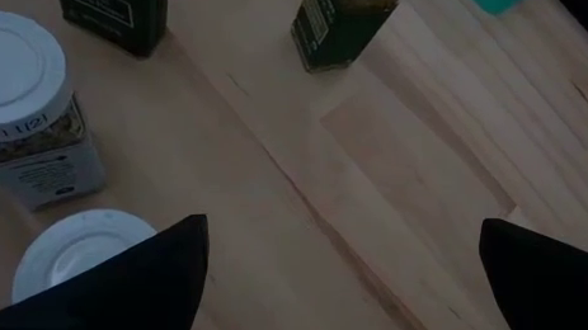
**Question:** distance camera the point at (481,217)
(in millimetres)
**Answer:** Roughly 312 millimetres.

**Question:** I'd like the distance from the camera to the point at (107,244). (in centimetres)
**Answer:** Roughly 13.4 centimetres.

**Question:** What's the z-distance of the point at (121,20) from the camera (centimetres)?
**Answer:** 24.5 centimetres or so.

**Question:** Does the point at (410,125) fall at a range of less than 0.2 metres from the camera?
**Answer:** no

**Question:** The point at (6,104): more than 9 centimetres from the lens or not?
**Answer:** yes

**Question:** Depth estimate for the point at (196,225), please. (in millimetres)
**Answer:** 99 millimetres from the camera.

